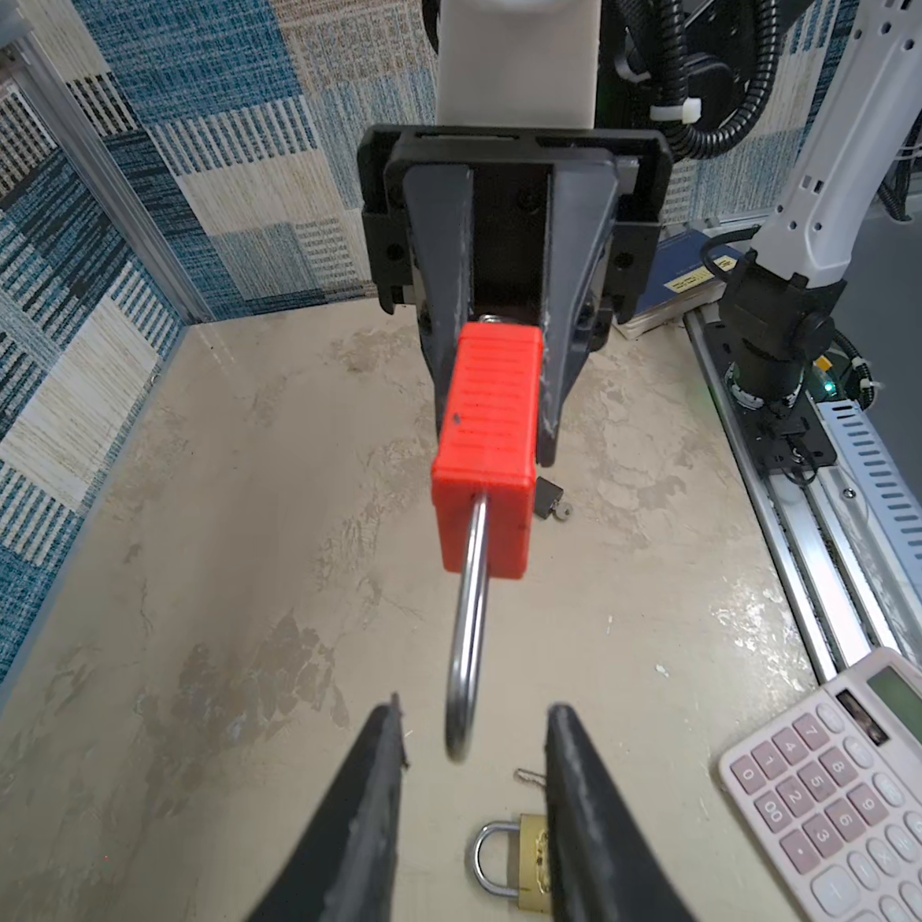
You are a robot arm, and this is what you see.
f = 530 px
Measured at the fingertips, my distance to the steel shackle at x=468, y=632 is 0.017 meters.
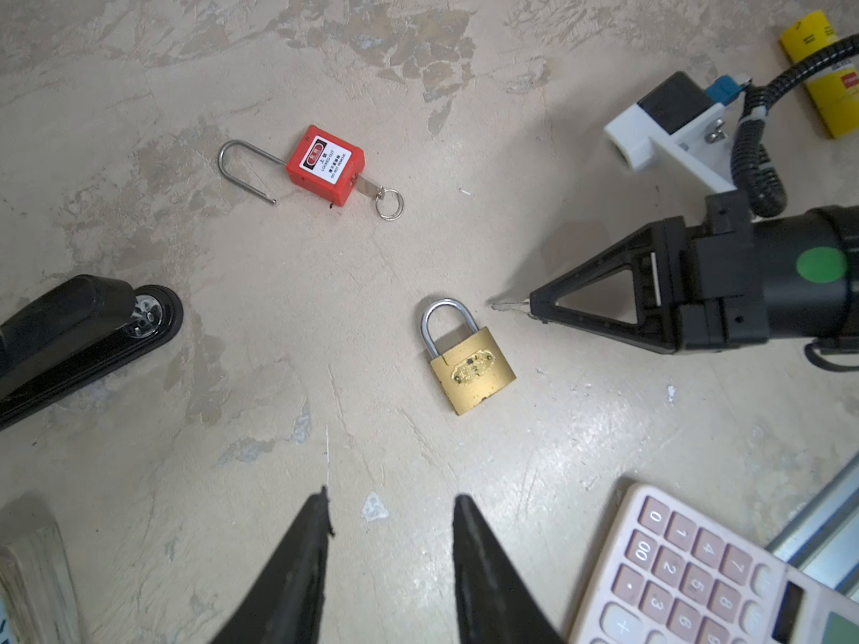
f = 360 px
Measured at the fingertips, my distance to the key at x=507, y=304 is 0.203 meters.
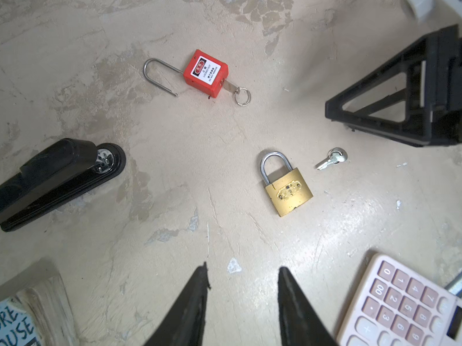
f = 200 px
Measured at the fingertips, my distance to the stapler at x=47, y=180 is 0.218 meters.
